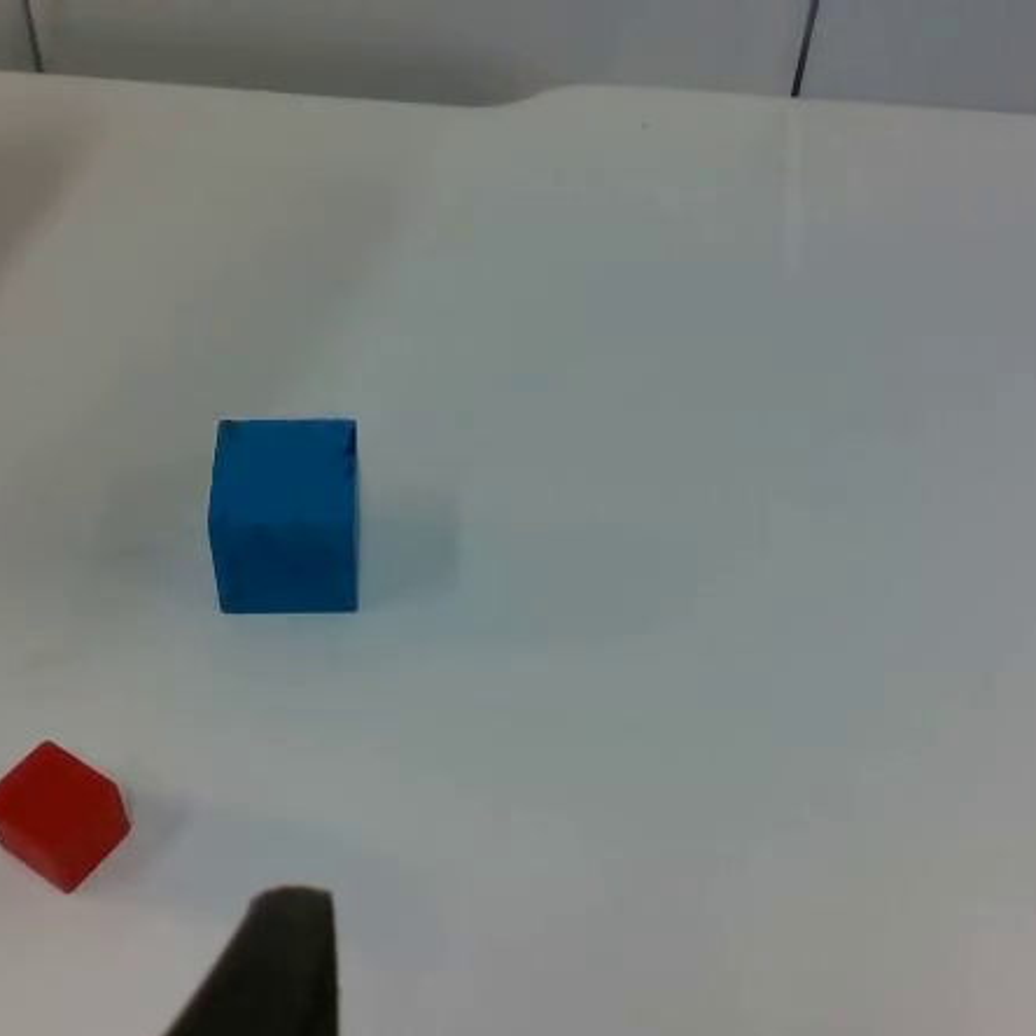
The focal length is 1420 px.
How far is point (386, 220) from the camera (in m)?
0.663
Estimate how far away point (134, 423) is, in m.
0.574
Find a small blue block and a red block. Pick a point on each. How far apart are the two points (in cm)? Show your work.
Small blue block: at (283, 512), depth ≈ 47.1 cm
Red block: at (54, 810), depth ≈ 42.7 cm
Difference across the image ≈ 11.3 cm
Depth difference = 47.1 - 42.7 = 4.4 cm
Total distance = sqrt(difference across the image^2 + depth difference^2) = sqrt(11.3^2 + 4.4^2) = 12.1 cm
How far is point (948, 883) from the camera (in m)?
0.437
